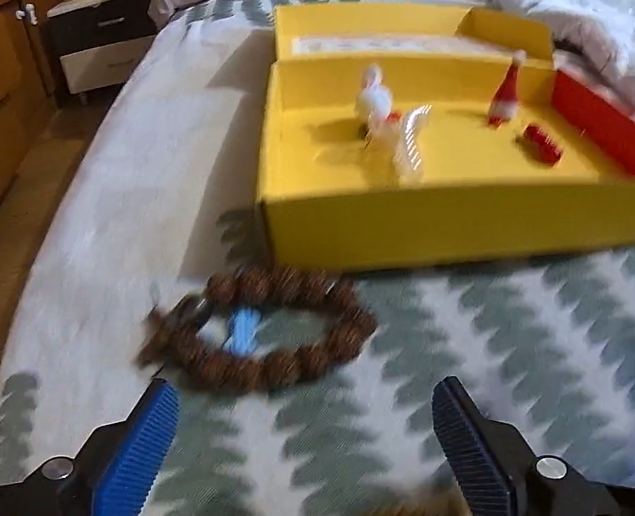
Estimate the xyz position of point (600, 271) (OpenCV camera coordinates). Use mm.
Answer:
(195, 8, 250)

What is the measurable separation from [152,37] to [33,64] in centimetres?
47.8

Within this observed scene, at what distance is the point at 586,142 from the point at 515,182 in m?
0.244

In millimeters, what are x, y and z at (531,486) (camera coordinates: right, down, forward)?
(42, 43, 67)

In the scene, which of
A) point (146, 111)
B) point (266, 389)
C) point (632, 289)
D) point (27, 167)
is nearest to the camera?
point (266, 389)

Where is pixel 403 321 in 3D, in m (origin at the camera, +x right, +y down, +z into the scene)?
(0.050, 0.036, 0.243)

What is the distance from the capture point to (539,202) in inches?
8.88

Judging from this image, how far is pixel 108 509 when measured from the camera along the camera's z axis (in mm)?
64

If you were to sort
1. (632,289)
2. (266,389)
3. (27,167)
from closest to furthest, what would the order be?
(266,389), (632,289), (27,167)

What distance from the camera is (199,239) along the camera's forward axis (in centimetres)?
28.1

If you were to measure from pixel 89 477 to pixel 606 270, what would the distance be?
0.307 meters

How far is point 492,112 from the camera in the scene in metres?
0.388

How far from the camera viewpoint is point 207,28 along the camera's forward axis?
2.150ft

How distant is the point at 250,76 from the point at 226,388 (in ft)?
1.249

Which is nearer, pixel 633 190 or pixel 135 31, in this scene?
pixel 633 190

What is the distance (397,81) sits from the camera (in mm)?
420

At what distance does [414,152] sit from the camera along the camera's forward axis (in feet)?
0.970

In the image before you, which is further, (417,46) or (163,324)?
(417,46)

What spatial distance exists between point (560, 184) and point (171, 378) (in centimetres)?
24.3

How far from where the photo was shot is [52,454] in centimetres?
17.7

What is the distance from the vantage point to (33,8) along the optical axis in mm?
1133

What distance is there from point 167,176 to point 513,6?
2.526 feet

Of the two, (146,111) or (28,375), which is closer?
(28,375)
